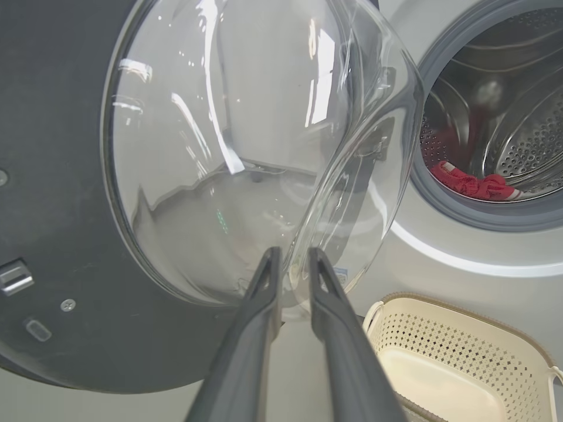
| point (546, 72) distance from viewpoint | 19 inches |
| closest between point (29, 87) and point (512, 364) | point (29, 87) |
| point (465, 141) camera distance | 26 inches |
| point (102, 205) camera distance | 5 inches |
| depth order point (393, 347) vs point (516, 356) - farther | point (393, 347) |
